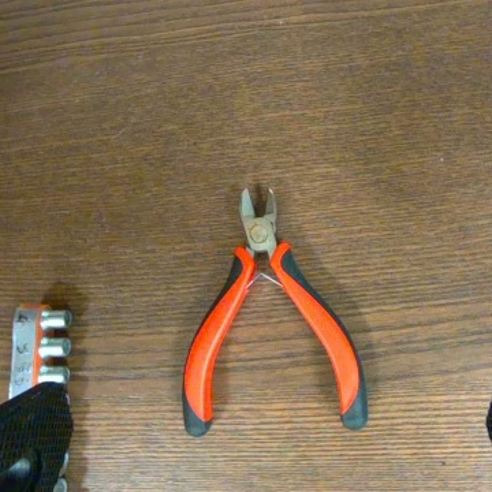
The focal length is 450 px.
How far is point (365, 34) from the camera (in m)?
0.210
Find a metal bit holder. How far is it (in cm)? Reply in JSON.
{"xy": [43, 346], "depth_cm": 19.6}
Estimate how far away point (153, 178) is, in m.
0.215
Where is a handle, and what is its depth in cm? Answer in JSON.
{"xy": [328, 328], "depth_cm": 18.1}
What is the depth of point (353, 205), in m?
0.200
